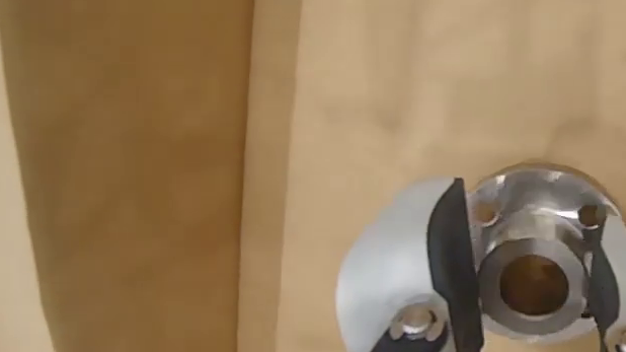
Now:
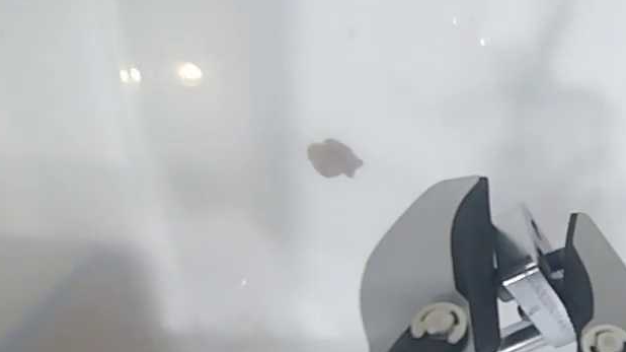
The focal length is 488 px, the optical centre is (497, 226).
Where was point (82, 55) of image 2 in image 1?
out of view
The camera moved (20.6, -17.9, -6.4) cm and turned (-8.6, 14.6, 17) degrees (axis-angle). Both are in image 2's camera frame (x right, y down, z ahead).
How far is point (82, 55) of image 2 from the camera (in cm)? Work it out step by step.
In image 1: out of view, so can't triangulate
Estimated depth: about 11.2 cm
